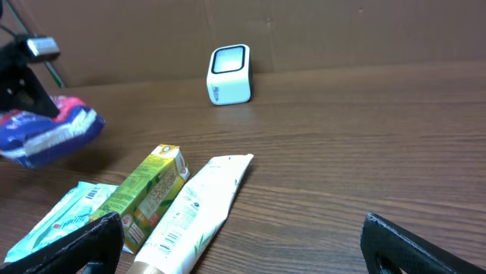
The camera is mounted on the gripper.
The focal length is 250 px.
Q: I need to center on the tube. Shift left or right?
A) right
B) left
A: B
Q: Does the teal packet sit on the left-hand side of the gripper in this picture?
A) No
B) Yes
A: B
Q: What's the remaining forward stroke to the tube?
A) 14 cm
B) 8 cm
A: A
